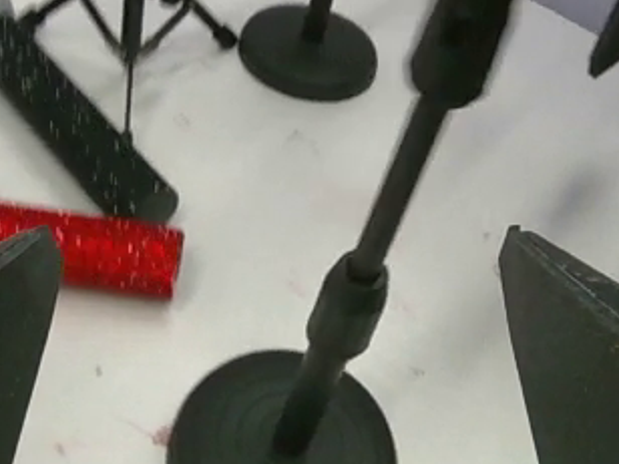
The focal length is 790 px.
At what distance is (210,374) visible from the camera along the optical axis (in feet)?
1.32

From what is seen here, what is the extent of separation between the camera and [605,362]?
3.94 inches

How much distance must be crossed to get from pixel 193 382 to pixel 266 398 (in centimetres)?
4.0

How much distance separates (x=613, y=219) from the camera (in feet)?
1.83

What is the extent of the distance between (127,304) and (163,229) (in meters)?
0.04

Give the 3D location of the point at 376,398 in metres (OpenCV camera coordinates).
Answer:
(0.035, 0.087, 0.425)

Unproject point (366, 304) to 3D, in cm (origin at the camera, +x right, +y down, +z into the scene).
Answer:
(2.0, 2.5, 28.5)

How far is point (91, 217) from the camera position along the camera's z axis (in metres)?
0.42

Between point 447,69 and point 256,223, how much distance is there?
0.29m

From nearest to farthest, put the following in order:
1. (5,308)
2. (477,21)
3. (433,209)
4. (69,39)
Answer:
(5,308), (477,21), (433,209), (69,39)

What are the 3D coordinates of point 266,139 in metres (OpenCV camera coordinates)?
(-0.030, -0.064, 0.539)

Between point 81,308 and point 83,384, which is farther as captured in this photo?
point 81,308

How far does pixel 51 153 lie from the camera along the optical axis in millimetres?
488

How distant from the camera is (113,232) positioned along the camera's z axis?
16.26 inches

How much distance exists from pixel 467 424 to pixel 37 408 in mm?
217

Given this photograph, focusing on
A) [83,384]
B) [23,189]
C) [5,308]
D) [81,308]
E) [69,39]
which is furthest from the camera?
[69,39]

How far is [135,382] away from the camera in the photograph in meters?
0.40

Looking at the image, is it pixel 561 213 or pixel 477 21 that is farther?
pixel 561 213

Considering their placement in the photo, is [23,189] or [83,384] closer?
[83,384]

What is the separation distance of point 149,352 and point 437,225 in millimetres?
207

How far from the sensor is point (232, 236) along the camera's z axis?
1.563 feet

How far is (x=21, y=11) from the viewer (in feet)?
1.89

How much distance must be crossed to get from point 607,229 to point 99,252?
13.72 inches
